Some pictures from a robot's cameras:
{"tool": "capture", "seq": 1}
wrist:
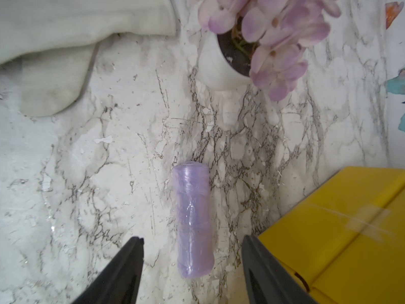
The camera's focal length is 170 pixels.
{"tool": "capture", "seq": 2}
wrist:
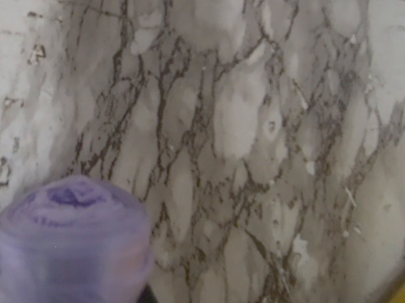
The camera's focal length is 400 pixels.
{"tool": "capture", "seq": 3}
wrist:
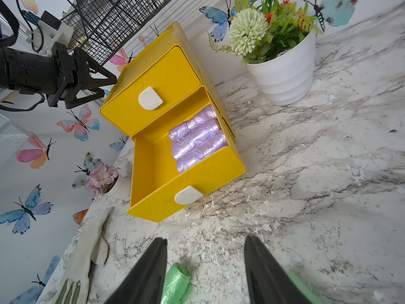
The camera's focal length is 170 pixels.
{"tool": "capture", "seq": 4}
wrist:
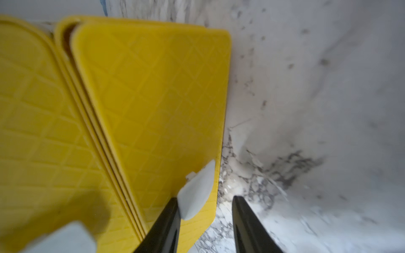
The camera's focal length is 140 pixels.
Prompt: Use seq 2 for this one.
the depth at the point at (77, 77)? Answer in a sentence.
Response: The point at (77, 77) has a depth from the camera of 10.0 centimeters.

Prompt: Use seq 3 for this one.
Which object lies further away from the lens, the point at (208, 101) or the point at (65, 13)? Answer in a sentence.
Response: Between the point at (65, 13) and the point at (208, 101), the one that lies farther from the camera is the point at (65, 13).

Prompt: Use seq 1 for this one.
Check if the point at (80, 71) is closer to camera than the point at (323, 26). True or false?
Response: False.

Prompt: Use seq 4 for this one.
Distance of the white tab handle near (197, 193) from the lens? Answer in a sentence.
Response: From the lens, the white tab handle near (197, 193) is about 10.1 centimeters away.

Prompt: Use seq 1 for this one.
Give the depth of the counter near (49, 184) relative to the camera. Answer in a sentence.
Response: The counter near (49, 184) has a depth from the camera of 13.9 centimeters.

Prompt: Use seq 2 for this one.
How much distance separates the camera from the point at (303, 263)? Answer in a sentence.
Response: The distance from the camera to the point at (303, 263) is 17.9 centimeters.

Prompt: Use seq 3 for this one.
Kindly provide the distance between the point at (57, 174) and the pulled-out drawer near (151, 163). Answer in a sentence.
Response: Taking depth into account, the point at (57, 174) and the pulled-out drawer near (151, 163) are 49.4 centimeters apart.

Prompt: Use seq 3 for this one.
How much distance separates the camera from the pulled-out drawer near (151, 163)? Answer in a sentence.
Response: The camera sees the pulled-out drawer near (151, 163) at a depth of 37.0 centimeters.

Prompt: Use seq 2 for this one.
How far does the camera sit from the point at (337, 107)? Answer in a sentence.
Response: Seen from the camera, the point at (337, 107) lies at a depth of 18.1 centimeters.

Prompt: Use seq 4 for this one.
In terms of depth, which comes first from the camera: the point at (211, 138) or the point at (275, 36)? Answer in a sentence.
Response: In the comparison between the point at (211, 138) and the point at (275, 36), the closer to the camera is the point at (275, 36).

